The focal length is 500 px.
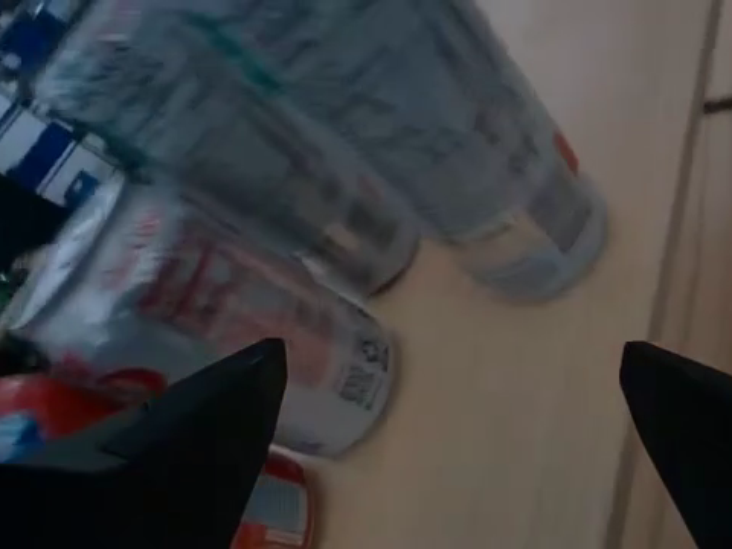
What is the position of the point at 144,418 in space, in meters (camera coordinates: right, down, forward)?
(-0.030, 0.020, 0.071)

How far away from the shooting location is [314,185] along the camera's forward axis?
19.7cm

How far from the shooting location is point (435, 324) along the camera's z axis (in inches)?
8.05

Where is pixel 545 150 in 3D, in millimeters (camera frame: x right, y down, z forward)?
(52, -36, 139)

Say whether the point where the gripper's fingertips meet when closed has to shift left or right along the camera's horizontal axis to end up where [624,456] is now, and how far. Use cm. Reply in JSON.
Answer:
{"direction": "right", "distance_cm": 5.1}

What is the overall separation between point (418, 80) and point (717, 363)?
24.3 cm

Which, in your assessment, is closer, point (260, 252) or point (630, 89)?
point (260, 252)

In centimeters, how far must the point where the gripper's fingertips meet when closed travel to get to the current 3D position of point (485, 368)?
7.4

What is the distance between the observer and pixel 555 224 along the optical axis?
0.491 feet

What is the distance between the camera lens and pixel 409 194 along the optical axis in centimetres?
13.9

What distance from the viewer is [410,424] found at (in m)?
0.19

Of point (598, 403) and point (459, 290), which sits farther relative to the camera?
point (459, 290)

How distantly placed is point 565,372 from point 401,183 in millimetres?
81

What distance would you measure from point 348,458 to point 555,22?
242 mm

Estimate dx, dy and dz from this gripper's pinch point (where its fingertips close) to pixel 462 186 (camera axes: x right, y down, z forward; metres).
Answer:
(0.006, -0.044, 0.026)

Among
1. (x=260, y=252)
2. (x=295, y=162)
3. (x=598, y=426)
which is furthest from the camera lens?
(x=295, y=162)

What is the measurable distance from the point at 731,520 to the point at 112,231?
0.16m

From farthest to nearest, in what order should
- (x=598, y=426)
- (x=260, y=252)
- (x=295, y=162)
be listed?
1. (x=295, y=162)
2. (x=260, y=252)
3. (x=598, y=426)

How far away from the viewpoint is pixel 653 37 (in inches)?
7.86

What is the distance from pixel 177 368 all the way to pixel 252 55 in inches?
3.71

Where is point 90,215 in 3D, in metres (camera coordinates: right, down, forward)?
(-0.084, -0.018, 0.161)

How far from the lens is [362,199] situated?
214 millimetres

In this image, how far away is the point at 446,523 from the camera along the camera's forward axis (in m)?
0.16

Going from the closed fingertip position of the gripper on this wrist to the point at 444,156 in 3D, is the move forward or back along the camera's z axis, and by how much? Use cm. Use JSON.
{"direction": "forward", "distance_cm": 1.9}

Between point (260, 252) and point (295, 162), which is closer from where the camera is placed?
point (260, 252)

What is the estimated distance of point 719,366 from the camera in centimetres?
24.7

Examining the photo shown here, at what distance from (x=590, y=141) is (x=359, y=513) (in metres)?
0.17
